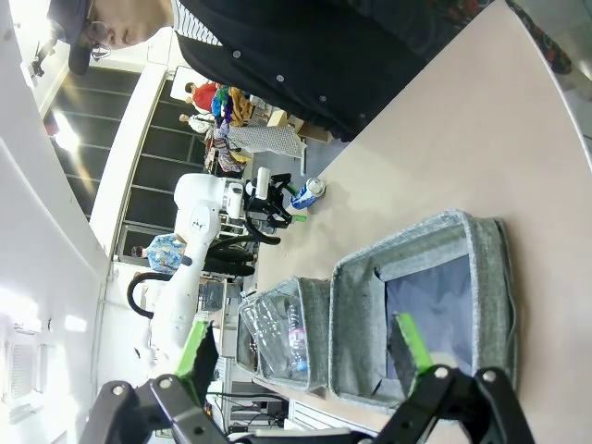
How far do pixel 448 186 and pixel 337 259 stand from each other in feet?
1.10

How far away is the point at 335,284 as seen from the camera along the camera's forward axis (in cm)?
53.4

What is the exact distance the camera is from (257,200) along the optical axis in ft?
2.55

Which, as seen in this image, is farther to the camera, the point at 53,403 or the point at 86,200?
the point at 86,200

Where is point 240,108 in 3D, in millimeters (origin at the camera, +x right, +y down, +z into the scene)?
(-444, -932, 2464)

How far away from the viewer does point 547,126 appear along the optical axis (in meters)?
0.29

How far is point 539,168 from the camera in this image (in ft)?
0.97

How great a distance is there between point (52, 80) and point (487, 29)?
5.74 m

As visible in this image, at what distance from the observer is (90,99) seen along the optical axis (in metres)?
5.35

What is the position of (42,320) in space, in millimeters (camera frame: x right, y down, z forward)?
(-2648, 959, 2651)

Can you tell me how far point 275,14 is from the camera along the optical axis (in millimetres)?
487

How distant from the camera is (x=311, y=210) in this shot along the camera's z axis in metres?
0.91

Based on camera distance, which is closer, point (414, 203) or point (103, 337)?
point (414, 203)

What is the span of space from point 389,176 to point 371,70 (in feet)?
0.71

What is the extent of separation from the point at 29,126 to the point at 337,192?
9.330 ft

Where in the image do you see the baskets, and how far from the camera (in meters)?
[417,246], 0.435 meters

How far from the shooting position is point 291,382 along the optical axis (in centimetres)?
64.8

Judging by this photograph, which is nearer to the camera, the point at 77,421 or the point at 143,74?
the point at 77,421
